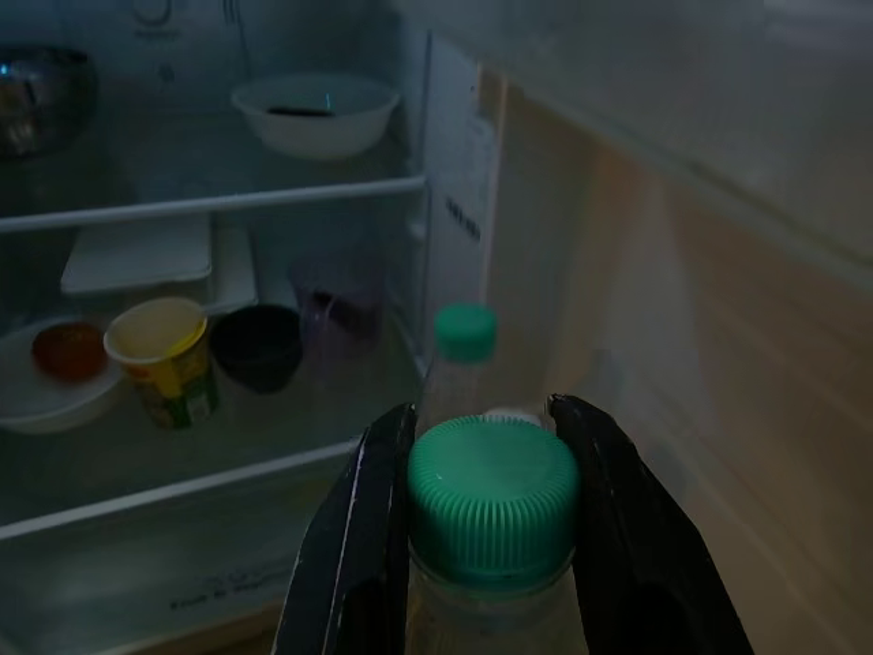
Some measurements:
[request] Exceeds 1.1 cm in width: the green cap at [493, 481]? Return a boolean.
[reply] true
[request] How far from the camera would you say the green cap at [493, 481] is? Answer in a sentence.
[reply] The camera sees the green cap at [493, 481] at a depth of 8 cm.
